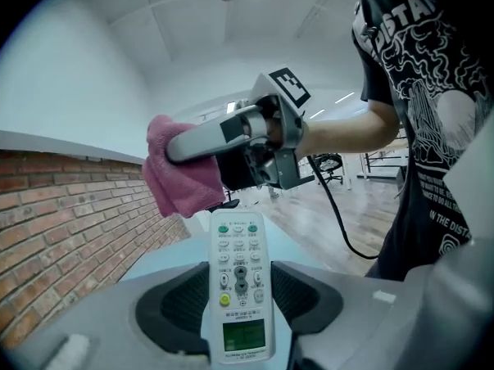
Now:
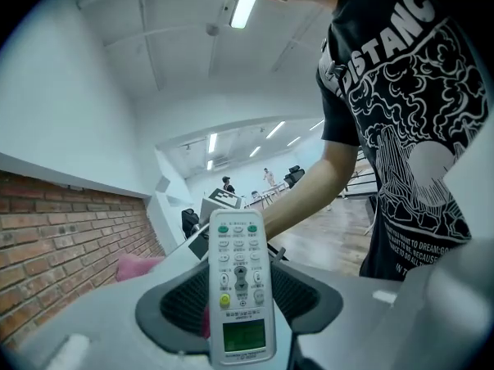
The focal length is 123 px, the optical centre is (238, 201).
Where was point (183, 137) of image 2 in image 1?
[198, 107]
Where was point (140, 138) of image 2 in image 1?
[155, 110]
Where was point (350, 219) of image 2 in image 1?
[369, 201]
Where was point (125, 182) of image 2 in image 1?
[143, 152]
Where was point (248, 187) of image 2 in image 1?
hidden
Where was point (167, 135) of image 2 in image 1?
[183, 104]
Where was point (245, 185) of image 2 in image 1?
hidden
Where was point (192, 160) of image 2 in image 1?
hidden
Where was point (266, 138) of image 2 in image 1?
hidden
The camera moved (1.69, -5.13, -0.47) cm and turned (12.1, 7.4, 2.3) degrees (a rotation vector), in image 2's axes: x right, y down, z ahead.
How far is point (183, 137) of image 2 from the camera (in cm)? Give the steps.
Same point in image 1: (198, 107)
Lens distortion: too large to triangulate
Estimated depth ≈ 162.4 cm
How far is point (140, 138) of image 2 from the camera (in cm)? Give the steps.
Same point in image 1: (155, 110)
Lens distortion: too large to triangulate
Estimated depth ≈ 138.7 cm
